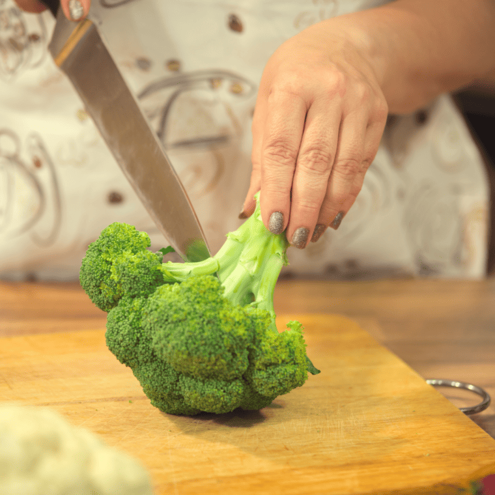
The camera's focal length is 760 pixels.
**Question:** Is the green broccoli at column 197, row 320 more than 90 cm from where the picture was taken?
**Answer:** nope

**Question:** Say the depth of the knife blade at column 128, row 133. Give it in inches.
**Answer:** I'd estimate 19.3 in.

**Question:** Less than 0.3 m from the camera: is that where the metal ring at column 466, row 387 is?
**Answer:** nope

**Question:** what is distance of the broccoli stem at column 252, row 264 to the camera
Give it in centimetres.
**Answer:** Approximately 45.3 cm.

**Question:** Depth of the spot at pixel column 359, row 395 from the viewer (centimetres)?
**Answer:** Close to 45.4 cm.

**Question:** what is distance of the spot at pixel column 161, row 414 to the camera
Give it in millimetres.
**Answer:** It's about 428 mm away.

